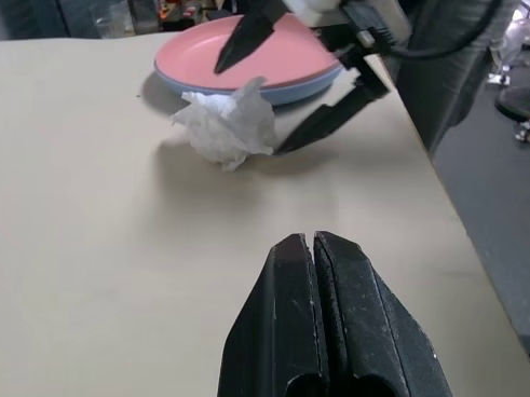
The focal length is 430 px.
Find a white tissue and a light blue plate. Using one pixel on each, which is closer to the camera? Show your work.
White tissue: at (230, 128), depth ≈ 28.6 cm
Light blue plate: at (283, 98), depth ≈ 36.6 cm
Compare the depths: 28.6 < 36.6
Closer to the camera: white tissue
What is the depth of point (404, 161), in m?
0.313
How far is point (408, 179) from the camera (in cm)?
29.6
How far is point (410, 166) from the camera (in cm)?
30.8
